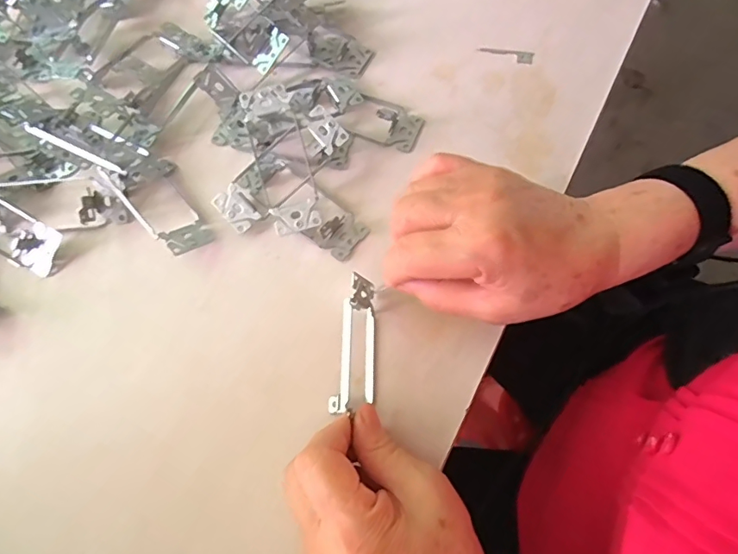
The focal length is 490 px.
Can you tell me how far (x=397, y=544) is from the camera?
0.237 metres

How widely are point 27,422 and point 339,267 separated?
0.722 ft

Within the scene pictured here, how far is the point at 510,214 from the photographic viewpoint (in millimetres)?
255

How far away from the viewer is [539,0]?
418mm

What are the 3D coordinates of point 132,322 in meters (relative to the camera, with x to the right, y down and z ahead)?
(-0.159, 0.031, 0.347)

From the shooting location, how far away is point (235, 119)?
14.40 inches

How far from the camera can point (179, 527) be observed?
0.308 metres

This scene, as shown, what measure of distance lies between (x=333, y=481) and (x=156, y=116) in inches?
12.51

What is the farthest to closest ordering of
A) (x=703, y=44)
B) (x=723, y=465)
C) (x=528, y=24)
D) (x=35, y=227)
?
(x=703, y=44) > (x=528, y=24) > (x=35, y=227) > (x=723, y=465)

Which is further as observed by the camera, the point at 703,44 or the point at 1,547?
the point at 703,44

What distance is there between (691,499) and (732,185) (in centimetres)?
17.8

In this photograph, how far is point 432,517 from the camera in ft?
0.825

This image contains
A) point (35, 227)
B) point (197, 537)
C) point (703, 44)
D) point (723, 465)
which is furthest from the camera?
point (703, 44)

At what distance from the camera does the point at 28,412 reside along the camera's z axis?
13.16 inches

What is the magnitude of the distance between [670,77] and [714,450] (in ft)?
4.973

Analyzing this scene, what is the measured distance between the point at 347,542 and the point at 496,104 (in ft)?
1.067

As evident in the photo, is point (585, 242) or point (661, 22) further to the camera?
point (661, 22)

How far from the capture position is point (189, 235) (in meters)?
0.354

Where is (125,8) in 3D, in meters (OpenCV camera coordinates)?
(-0.201, -0.224, 0.427)

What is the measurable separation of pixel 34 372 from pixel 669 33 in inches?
64.11

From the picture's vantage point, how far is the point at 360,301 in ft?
1.063

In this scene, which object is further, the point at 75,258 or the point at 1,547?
the point at 75,258

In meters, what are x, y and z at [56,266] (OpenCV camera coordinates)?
(-0.218, -0.008, 0.366)
